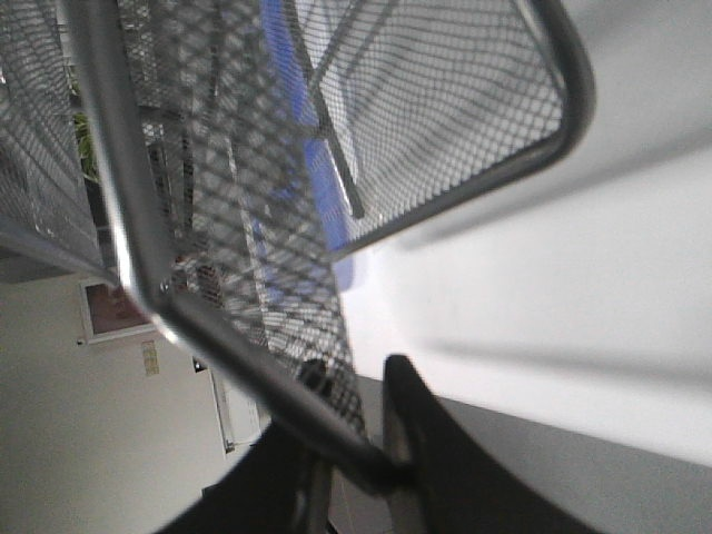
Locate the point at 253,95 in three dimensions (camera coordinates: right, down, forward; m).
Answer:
(-0.014, -0.022, 0.075)

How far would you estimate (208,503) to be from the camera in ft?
0.222

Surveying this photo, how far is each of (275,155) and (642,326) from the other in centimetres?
12.6

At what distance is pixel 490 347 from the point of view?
235 mm

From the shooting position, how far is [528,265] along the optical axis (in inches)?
7.73

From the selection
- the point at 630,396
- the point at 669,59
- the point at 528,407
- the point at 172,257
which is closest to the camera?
the point at 172,257

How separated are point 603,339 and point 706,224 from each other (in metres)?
0.052

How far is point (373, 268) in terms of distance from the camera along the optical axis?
34.0cm

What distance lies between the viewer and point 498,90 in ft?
0.625

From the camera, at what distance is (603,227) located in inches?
6.32

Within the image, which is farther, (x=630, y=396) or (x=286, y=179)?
(x=630, y=396)

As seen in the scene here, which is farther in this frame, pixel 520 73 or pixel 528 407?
pixel 528 407

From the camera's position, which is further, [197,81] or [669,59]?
[669,59]

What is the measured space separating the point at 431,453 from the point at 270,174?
0.149ft

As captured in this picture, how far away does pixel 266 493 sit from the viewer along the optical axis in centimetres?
6.9

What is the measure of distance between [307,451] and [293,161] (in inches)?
1.65

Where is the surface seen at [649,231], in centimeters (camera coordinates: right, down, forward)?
(7.9, -0.6, 14.7)

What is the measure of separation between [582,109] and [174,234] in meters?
0.113

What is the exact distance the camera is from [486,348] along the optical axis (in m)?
0.238

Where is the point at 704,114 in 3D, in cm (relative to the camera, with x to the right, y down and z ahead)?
(8.1, -3.2, 12.6)

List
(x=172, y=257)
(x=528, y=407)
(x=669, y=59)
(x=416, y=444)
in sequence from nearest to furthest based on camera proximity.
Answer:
(x=172, y=257)
(x=416, y=444)
(x=669, y=59)
(x=528, y=407)

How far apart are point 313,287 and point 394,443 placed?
0.033 meters

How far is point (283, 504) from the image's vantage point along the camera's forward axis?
0.218 feet
